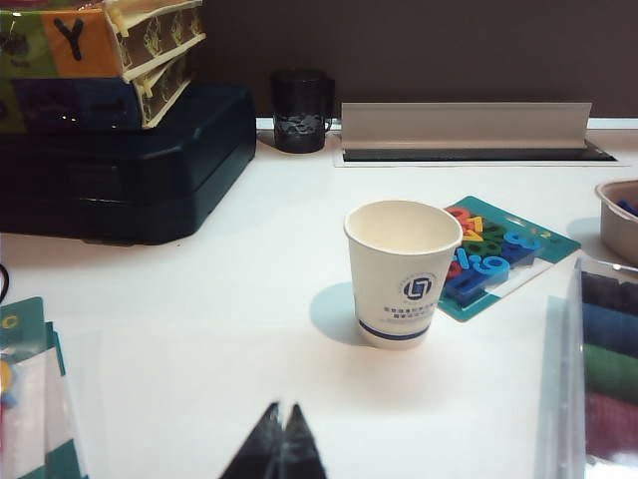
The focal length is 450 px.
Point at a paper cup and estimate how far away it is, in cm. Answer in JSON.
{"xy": [402, 271], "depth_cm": 27.0}
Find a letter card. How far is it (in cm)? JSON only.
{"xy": [498, 256], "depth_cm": 39.6}
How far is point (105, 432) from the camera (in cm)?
25.8
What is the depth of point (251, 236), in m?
0.45
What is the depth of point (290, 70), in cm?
63.9
